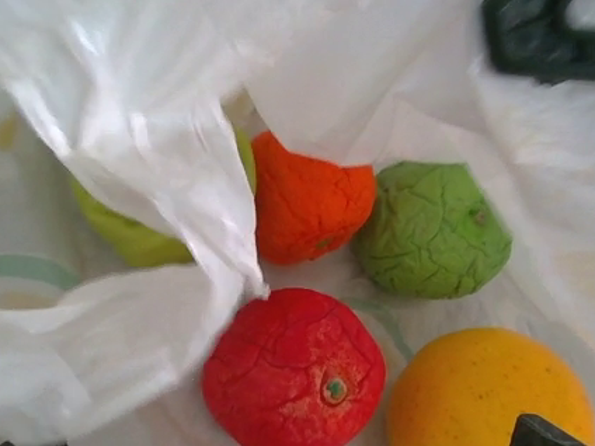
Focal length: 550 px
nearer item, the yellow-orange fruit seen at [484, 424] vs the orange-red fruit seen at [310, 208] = The yellow-orange fruit
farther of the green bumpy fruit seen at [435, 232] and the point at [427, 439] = The green bumpy fruit seen at [435, 232]
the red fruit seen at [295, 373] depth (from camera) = 170 millimetres
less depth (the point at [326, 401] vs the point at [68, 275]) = The point at [326, 401]
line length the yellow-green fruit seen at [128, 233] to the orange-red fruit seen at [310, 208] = 69 millimetres
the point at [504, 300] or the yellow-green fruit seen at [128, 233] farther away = The point at [504, 300]
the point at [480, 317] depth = 309 millimetres
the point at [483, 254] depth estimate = 237 millimetres
